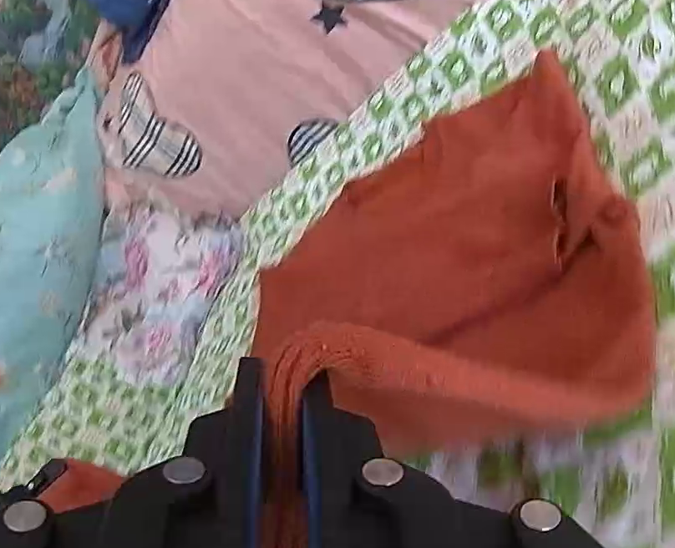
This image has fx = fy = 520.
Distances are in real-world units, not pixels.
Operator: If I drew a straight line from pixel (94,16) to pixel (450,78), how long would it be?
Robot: Approximately 82.8 centimeters.
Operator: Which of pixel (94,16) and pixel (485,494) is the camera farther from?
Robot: My answer is pixel (94,16).
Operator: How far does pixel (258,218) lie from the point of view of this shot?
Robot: The depth is 84.7 centimeters.
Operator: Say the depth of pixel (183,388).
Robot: Pixel (183,388) sits about 80.5 centimeters away.
